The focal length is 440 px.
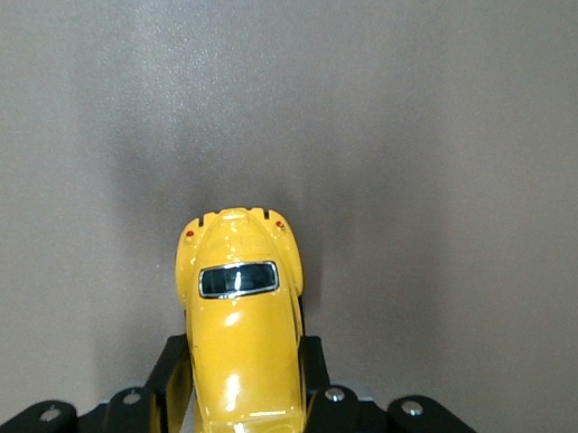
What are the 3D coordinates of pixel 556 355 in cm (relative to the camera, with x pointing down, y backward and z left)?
(6.0, -19.3, -11.5)

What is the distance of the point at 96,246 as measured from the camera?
0.554ft

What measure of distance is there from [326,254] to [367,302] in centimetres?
2.7

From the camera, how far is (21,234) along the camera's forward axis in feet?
0.542

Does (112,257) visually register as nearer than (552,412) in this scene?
Yes

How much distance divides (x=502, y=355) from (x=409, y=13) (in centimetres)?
14.7

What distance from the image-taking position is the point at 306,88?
6.57 inches

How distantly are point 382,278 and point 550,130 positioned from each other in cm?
9.1

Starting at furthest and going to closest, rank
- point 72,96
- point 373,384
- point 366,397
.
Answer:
point 373,384 > point 72,96 > point 366,397

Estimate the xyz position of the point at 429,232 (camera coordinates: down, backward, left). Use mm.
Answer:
(6, -180, -57)

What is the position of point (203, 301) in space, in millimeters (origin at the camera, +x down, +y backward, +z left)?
(27, -140, 28)

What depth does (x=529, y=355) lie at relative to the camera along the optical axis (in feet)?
0.629

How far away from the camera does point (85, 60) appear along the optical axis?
0.158 m

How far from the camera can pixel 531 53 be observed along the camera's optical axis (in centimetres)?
17.3

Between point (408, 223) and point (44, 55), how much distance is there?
0.511 feet

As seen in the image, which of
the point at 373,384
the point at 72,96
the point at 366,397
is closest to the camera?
the point at 366,397

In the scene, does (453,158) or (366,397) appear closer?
(366,397)

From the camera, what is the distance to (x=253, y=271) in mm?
141

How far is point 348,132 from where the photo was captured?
17.1 centimetres

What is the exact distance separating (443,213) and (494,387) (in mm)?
81

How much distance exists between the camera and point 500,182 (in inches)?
7.07

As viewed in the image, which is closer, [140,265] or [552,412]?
[140,265]

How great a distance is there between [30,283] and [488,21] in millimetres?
209
